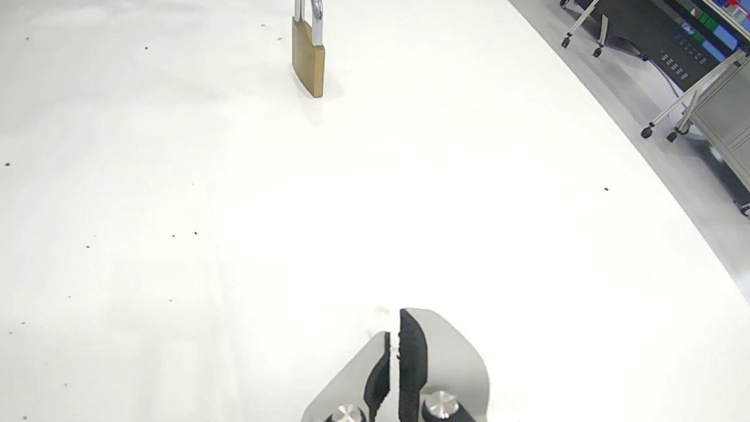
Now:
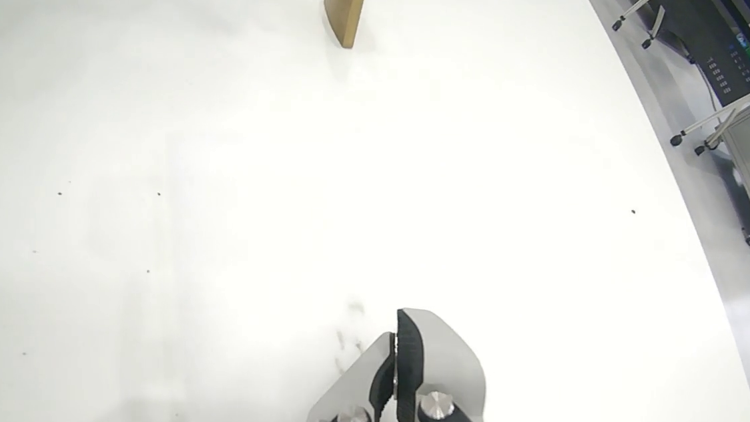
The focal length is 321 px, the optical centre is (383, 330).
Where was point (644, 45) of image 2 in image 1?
[595, 53]
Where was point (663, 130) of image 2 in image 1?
[631, 126]
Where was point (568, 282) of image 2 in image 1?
[556, 258]
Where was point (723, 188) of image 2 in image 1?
[705, 167]
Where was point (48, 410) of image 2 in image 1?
out of view
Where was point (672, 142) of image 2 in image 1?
[643, 135]
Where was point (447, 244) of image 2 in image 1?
[433, 240]
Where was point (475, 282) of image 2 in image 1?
[466, 270]
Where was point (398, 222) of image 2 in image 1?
[385, 229]
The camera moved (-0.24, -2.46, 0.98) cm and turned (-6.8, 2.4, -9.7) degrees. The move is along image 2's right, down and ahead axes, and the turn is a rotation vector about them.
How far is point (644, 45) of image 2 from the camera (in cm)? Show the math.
In image 1: (595, 53)
Lens distortion: too large to triangulate
Depth by eye ≈ 252.6 cm
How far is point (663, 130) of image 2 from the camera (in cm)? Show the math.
In image 1: (631, 126)
Lens distortion: too large to triangulate
Depth by eye ≈ 216.9 cm
